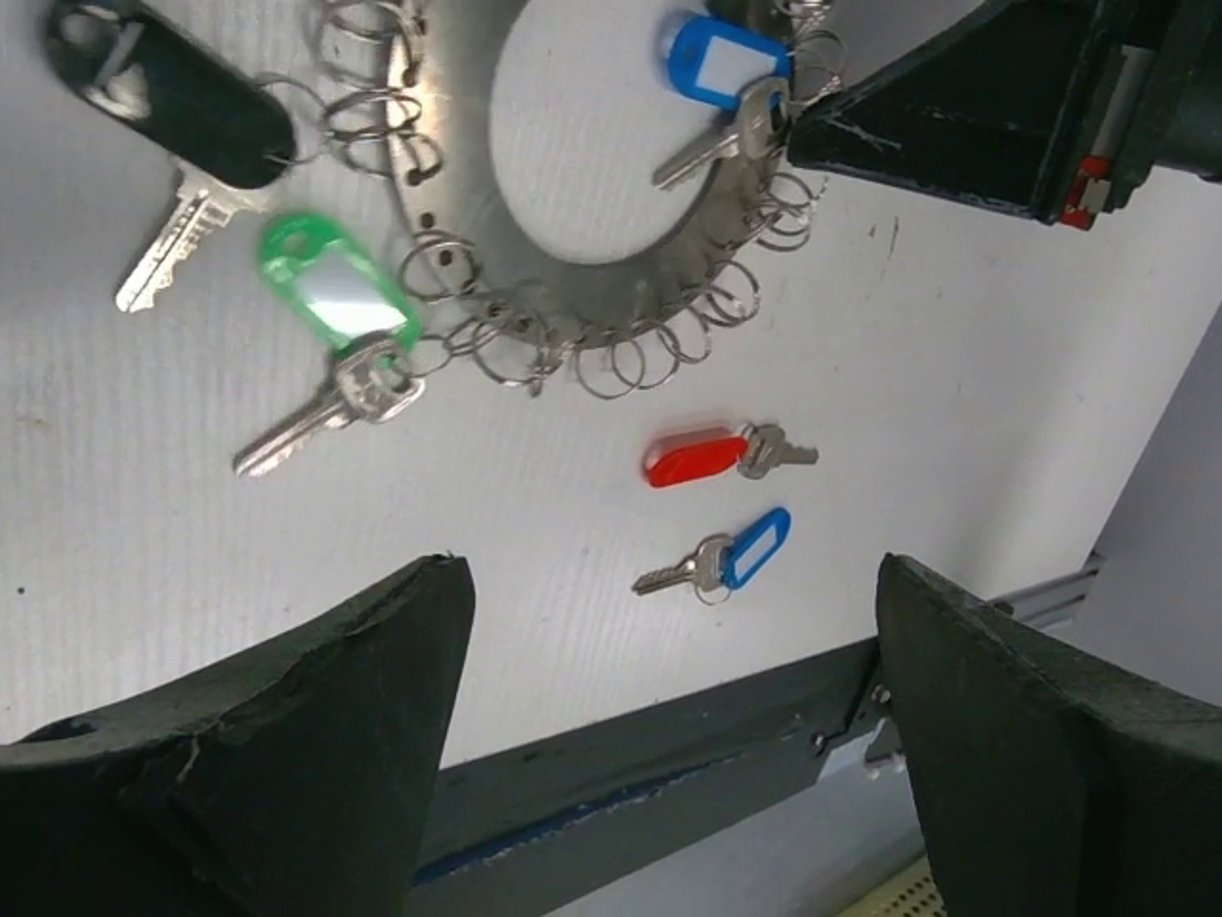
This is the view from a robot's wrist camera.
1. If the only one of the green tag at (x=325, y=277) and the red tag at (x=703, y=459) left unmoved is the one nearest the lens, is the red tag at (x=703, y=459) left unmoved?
no
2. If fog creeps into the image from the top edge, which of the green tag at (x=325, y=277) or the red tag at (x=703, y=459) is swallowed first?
the green tag
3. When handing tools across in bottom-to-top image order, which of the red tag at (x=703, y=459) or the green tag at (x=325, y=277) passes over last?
the green tag
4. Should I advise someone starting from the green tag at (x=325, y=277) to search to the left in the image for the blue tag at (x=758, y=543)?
no
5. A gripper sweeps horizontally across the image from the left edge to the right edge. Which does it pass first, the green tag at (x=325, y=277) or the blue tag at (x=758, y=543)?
the green tag
